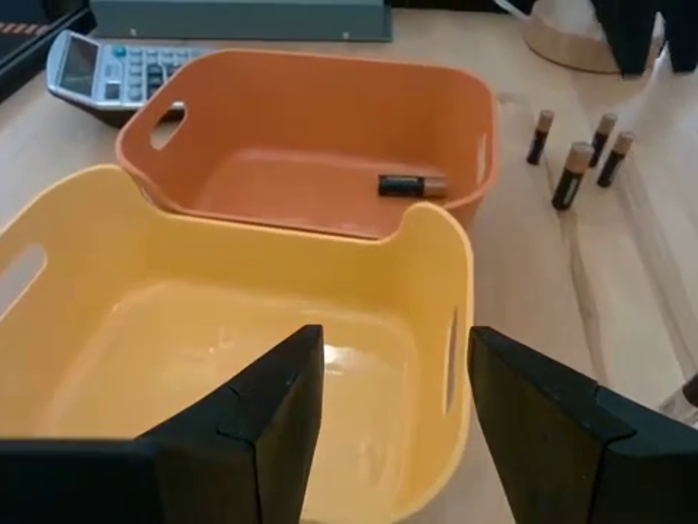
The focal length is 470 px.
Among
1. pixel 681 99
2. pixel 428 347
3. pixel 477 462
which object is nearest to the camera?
pixel 477 462

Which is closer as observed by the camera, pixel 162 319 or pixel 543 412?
pixel 543 412

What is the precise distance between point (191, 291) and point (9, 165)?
0.749 ft

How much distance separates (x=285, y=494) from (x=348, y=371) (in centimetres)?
18.0

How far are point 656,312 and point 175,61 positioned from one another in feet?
1.52

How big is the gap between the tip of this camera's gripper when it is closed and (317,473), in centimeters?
13.1

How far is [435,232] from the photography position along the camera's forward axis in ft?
0.72

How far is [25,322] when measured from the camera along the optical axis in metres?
0.23

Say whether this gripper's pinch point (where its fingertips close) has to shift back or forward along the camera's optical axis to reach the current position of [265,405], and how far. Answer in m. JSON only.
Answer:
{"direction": "back", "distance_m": 0.042}

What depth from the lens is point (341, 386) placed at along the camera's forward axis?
24.5 cm

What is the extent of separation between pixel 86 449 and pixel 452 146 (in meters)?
0.33

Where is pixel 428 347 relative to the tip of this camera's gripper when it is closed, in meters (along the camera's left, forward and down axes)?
(-0.029, 0.136, 0.024)

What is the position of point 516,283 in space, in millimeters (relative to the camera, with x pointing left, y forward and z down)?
(-106, 293, 13)

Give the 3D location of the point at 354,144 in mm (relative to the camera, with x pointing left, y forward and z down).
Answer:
(-4, 365, -90)

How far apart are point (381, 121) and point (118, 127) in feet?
0.78

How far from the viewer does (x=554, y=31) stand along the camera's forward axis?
49.4cm

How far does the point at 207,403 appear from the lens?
6.8cm

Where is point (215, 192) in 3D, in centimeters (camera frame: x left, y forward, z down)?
(9.9, 35.3, -5.1)

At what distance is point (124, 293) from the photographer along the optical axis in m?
0.28

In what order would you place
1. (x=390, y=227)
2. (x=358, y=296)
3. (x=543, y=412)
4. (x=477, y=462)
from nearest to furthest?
(x=543, y=412) < (x=477, y=462) < (x=358, y=296) < (x=390, y=227)

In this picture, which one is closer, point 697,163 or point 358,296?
point 358,296

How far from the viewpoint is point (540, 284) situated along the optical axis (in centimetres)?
29.2

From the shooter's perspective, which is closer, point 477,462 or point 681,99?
point 477,462

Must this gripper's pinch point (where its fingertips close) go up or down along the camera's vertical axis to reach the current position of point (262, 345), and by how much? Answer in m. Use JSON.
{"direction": "down", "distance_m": 0.026}

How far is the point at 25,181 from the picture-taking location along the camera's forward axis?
371mm

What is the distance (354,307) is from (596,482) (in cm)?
21.5

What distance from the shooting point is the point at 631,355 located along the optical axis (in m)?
0.26
